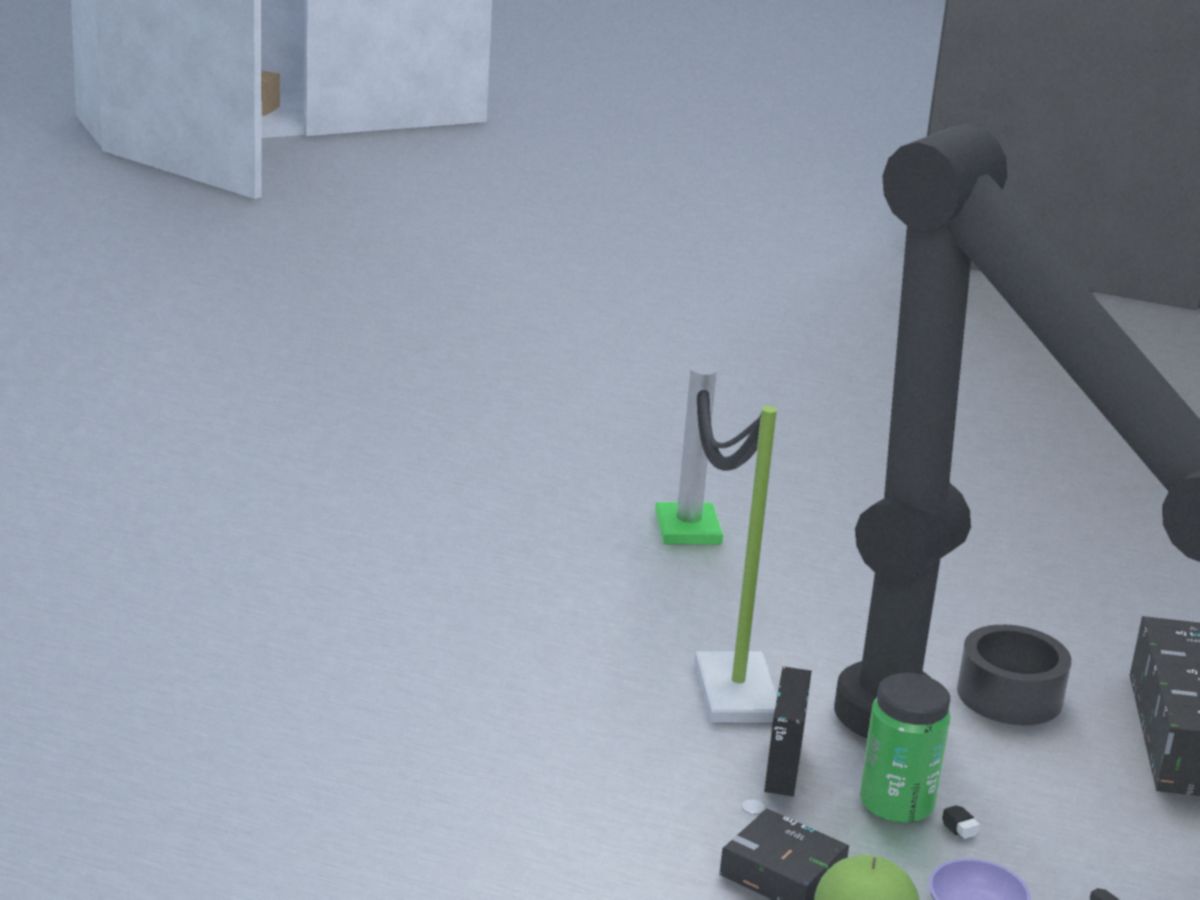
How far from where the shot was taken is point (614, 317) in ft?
8.93

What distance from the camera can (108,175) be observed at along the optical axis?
121.17 inches

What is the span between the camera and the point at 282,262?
2.81 metres

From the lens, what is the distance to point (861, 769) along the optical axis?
72.23 inches

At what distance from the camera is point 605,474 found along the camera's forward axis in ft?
7.59

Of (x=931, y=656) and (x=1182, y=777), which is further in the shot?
(x=931, y=656)

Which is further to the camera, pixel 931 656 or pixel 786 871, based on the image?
pixel 931 656

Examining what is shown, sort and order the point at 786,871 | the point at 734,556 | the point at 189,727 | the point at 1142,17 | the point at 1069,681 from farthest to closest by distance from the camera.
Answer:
1. the point at 1142,17
2. the point at 734,556
3. the point at 1069,681
4. the point at 189,727
5. the point at 786,871

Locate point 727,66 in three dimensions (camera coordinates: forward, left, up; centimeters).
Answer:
(383.1, -23.4, 70.3)

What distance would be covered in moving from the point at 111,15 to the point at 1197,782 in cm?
197.6

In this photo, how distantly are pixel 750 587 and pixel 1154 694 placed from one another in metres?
0.38

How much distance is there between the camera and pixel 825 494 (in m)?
2.31

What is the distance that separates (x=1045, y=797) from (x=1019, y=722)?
0.11 meters

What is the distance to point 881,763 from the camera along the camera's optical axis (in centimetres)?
174.5

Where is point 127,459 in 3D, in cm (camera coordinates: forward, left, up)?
(226.9, 51.3, -1.0)

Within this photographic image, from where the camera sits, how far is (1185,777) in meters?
1.82

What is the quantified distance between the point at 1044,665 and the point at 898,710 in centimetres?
30.3
